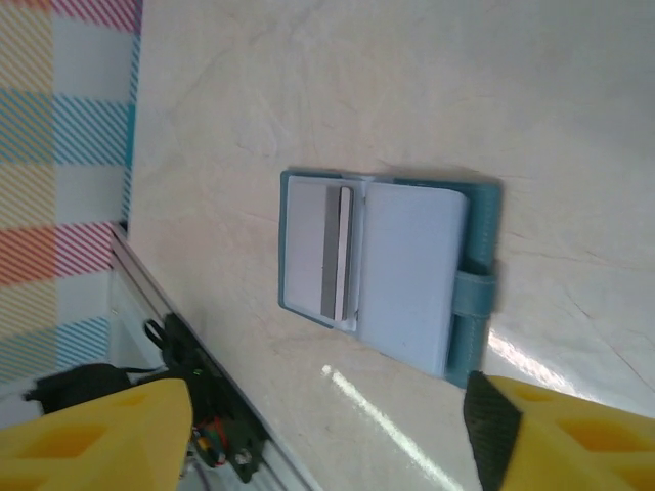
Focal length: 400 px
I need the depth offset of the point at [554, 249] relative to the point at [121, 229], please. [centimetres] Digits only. -41.4
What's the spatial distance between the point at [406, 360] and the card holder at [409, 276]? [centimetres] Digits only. 4.6
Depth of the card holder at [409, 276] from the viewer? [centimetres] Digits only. 21.2
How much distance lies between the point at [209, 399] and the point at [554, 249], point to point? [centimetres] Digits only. 33.8
